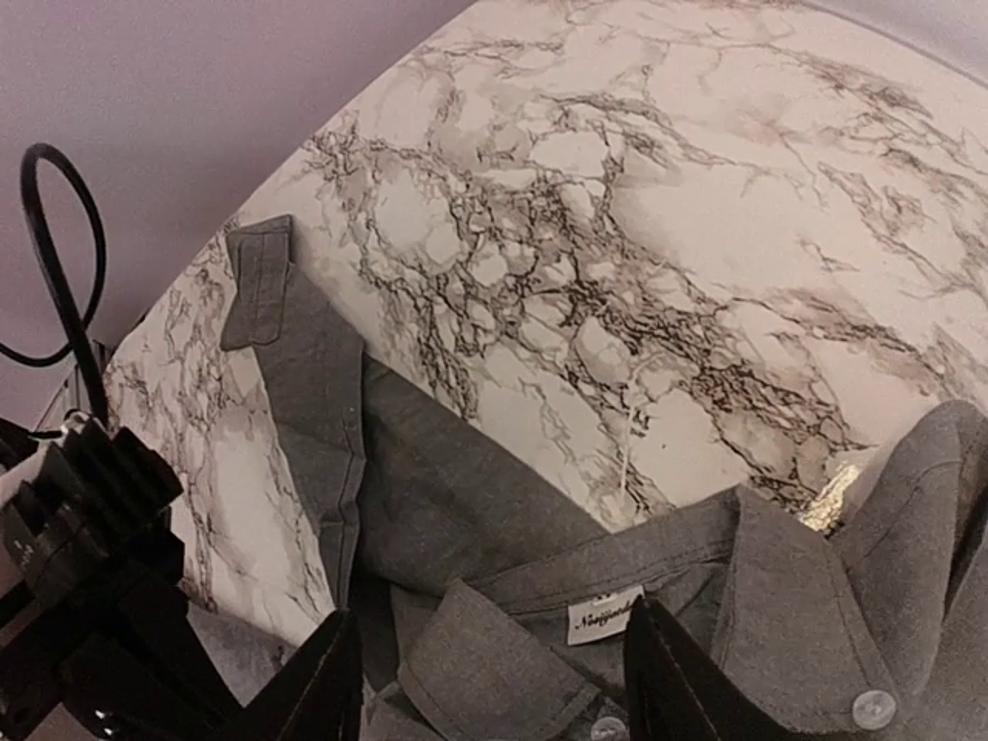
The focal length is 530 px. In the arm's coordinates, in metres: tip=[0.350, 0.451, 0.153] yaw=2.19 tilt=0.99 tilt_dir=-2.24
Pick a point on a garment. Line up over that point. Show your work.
Garment: pixel (460, 559)
Spot straight below the gripper: (606, 623)
Error right in the image ~ -0.067 m
Error up in the image ~ 0.033 m
Image right, in the arm's axes = (cos(yaw), sin(yaw)) = (cos(2.19), sin(2.19)) = (-0.580, 0.814)
Image up, in the arm's axes = (-sin(yaw), cos(yaw)) = (-0.814, -0.580)
Move = error right * image right + error up * image up = -0.067 * (-0.580, 0.814) + 0.033 * (-0.814, -0.580) = (0.012, -0.074) m
Goal = tip + move = (0.350, 0.451) + (0.012, -0.074) = (0.362, 0.377) m
Length of the move = sqrt(0.012**2 + (-0.074)**2) = 0.075 m
Lined up before moving (within 0.02 m)? 0.075 >= 0.02, so no
